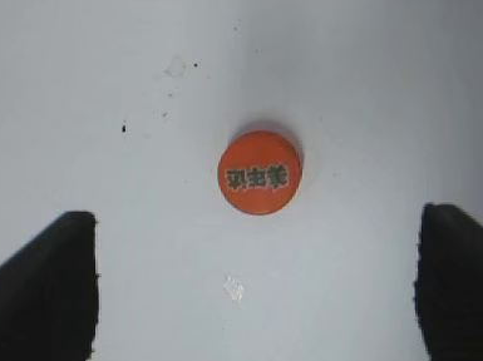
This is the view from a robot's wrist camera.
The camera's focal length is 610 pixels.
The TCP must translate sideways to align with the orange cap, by 0.2 cm right.
